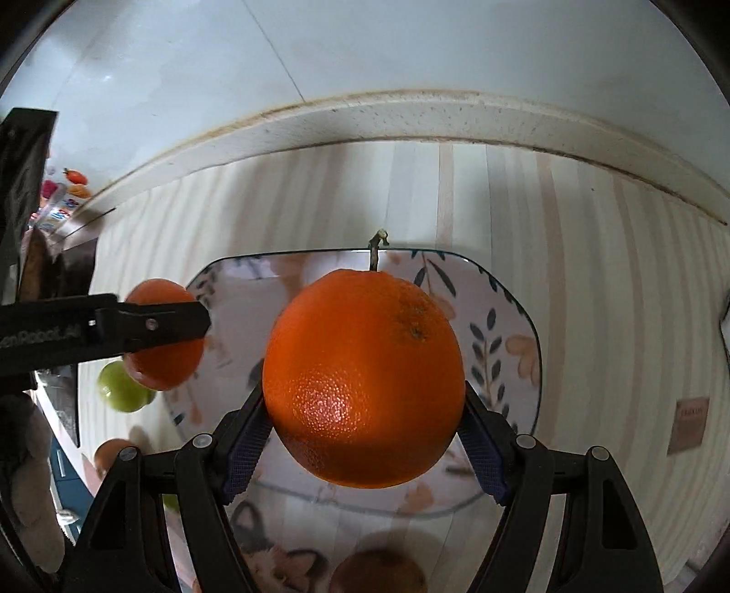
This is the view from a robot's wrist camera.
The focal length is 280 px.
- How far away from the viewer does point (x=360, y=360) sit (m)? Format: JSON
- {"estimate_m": 0.079}
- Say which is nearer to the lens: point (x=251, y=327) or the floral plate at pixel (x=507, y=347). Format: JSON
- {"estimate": "floral plate at pixel (x=507, y=347)"}
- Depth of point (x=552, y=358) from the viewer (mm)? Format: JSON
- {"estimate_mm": 155}
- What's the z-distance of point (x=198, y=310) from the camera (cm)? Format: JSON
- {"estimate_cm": 12.7}
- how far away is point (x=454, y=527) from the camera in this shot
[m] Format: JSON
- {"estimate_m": 0.145}
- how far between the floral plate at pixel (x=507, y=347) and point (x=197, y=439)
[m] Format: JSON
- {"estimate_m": 0.156}
